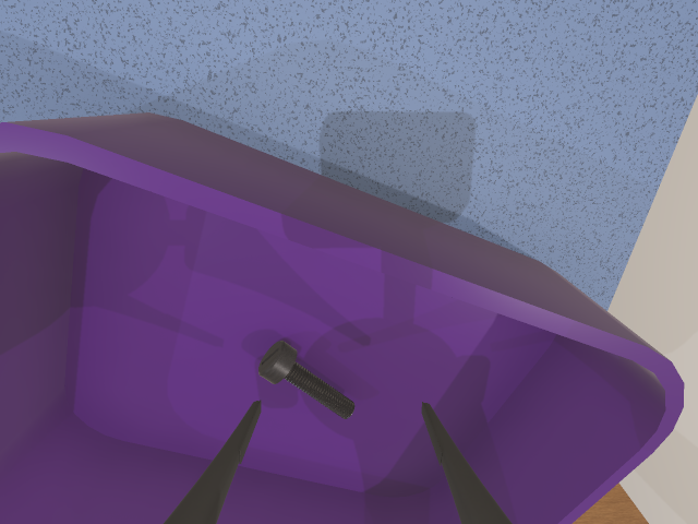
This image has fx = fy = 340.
Input: If you stretched a string from the bin @ (207, 296) straight to the bolt @ (301, 378), how long would it be in centimeters? Answer in JSON.
Output: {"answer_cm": 7.1}
Input: How far from the camera would you say the bolt @ (301, 378) is in centimeters? Answer in JSON.
Output: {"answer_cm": 20.0}
Input: What's the z-distance of point (362, 502) from the camera in centimeters? Answer in JSON.
Output: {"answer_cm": 26.6}
Input: Camera-to-bin @ (207, 296) range in centimeters? Answer in JSON.
Output: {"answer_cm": 19.1}
